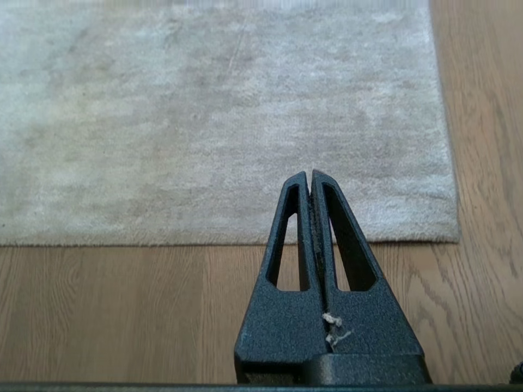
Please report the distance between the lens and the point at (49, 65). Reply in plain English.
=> The point at (49, 65) sits about 92.4 cm away.
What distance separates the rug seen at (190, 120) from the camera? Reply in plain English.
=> It's about 81.0 cm away.
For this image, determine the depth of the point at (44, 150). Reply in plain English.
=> That's 83.8 cm.
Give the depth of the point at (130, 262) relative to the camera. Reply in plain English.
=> It's about 73.0 cm away.
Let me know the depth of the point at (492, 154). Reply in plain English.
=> Somewhere near 68.9 cm.
